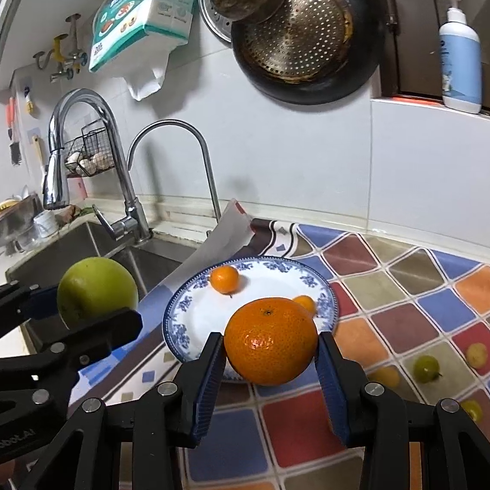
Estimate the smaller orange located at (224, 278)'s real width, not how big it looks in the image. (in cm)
4.0 centimeters.
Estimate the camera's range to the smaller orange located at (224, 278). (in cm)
34.7 centimeters.
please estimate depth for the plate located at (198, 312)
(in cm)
33.6 centimeters.
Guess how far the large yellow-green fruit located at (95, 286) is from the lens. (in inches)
4.4 inches.
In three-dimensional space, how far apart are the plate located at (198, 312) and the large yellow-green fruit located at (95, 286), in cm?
22.9 centimeters.
